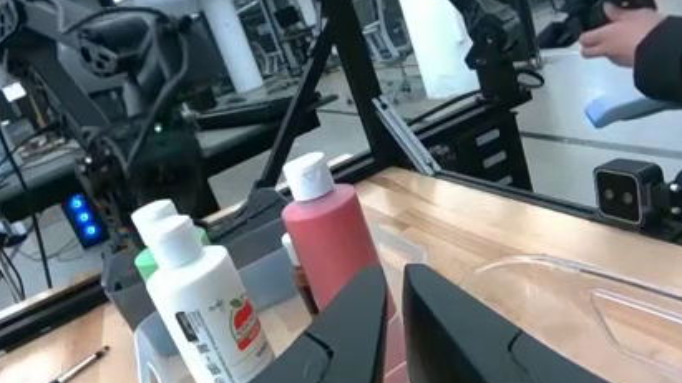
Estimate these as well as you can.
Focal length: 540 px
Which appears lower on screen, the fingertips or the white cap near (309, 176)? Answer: The fingertips
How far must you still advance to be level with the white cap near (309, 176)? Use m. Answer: 0.235m
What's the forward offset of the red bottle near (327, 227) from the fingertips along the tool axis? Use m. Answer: 0.216m
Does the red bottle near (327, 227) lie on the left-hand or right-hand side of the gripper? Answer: Left
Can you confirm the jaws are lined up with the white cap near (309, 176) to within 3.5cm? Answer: No
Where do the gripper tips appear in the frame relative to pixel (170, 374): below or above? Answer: Above
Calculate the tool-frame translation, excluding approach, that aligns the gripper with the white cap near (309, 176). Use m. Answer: Left 0.034m; down 0.055m
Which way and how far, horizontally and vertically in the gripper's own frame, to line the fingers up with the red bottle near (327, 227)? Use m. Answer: Left 0.022m; down 0.083m
